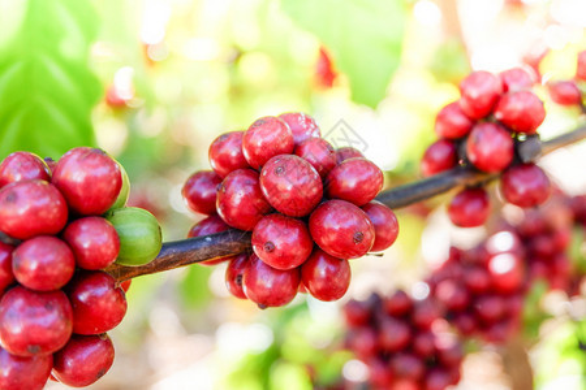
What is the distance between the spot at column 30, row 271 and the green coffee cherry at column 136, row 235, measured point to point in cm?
~2.4 centimeters

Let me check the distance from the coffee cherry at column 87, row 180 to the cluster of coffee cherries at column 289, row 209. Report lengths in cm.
~4.5 centimeters

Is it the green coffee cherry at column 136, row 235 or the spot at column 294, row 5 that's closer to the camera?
the green coffee cherry at column 136, row 235

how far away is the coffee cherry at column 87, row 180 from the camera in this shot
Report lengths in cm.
~17.0 centimeters

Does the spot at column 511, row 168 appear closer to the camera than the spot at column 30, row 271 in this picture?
no

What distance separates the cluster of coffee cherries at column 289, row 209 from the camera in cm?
~18.6 centimeters

